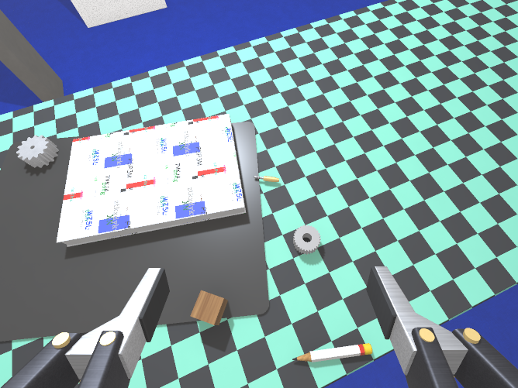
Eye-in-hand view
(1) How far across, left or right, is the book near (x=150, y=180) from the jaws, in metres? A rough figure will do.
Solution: 0.16 m to the left
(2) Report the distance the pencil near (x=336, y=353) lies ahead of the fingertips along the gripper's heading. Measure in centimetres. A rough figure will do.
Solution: approx. 9 cm
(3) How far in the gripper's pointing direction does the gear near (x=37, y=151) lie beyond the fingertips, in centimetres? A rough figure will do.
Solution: approx. 29 cm
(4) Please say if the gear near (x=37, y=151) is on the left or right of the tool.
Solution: left
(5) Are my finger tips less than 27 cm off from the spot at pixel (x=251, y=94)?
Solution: no
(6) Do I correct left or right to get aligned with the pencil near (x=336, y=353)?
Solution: right
